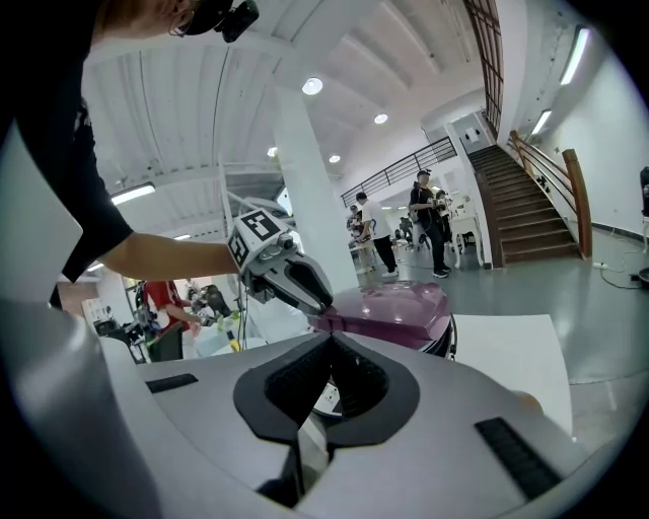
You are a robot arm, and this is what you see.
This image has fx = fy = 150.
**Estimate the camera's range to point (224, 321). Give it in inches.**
About 54.8 inches.

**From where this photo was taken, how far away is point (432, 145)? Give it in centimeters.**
About 446.7 centimeters.

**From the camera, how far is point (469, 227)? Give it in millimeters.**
About 1789 millimeters.

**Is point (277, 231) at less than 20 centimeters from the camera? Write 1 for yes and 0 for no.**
0

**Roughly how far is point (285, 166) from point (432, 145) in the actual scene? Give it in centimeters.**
About 658.6 centimeters.

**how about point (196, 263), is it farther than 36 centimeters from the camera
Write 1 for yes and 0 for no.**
0

